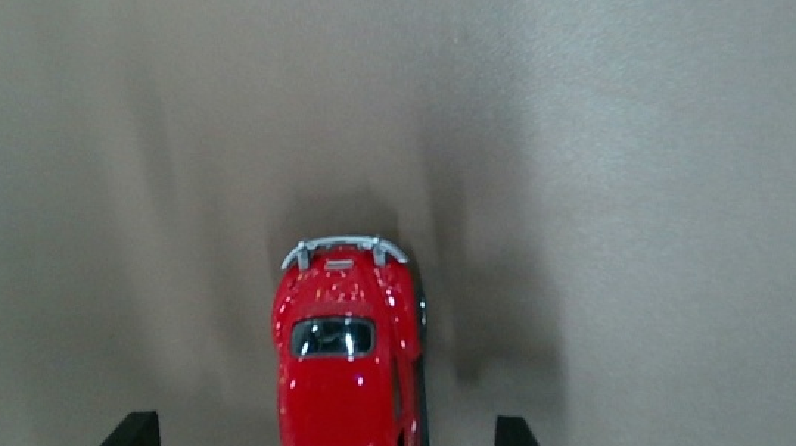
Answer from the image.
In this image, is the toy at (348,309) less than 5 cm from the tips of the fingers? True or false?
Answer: true
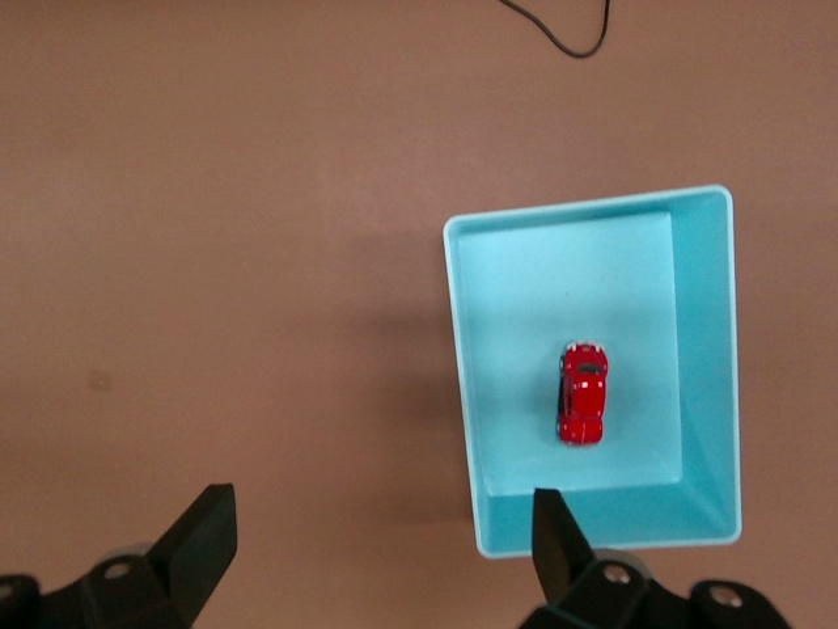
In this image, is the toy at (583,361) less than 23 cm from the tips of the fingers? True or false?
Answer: false
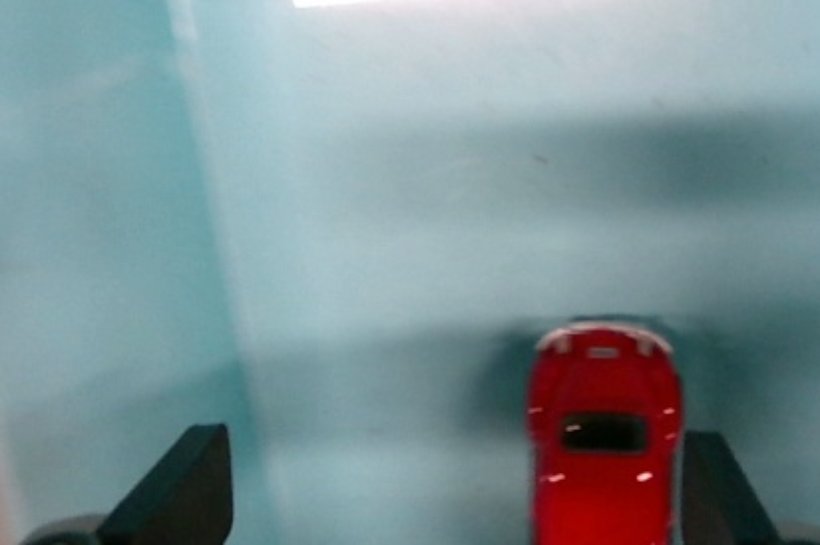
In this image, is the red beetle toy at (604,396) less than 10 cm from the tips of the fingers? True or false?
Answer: true
